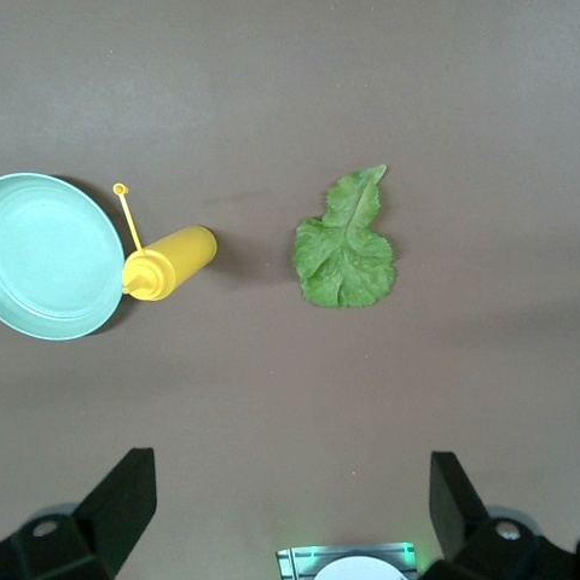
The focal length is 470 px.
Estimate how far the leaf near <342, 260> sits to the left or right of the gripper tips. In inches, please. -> Looks like 1.2 in to the right.
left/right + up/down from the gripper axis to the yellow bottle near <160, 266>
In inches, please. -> It's 5.2 in to the left and 2.1 in up.
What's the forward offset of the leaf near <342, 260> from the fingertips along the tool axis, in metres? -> Looks like 0.377 m.
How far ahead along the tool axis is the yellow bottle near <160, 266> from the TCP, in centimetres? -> 25.2 cm more.
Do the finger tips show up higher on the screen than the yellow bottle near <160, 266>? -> No.
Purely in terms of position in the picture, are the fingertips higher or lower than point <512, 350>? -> The fingertips are lower in the picture.
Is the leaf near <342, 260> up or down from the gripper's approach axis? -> In gripper coordinates, the vertical direction toward the leaf near <342, 260> is up.
